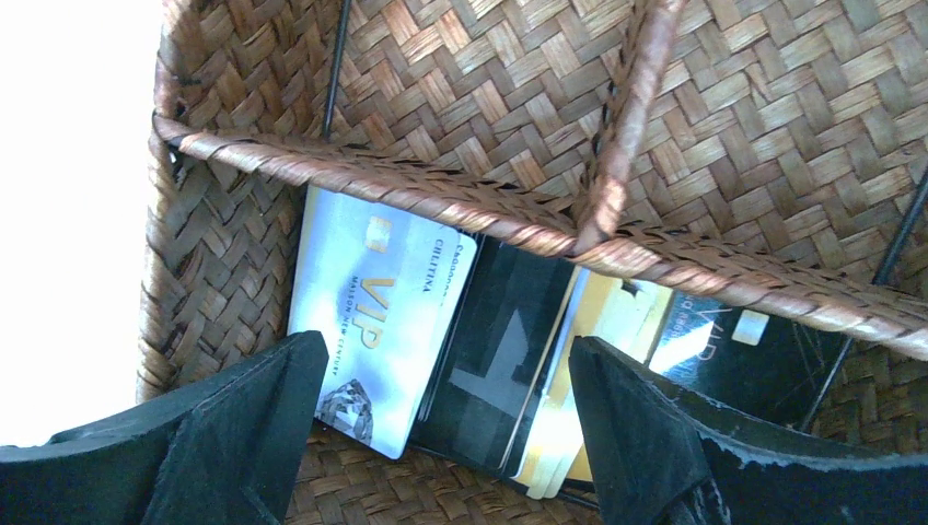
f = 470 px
Operator: Reading the photo right to left like a line of Arabic text, do you come to the basket located at <749, 142> after or before the photo's centre?
Robot: before
Operator: To put the basket located at <749, 142> at the image centre by turning the camera, should the camera turn left or right?
Robot: right
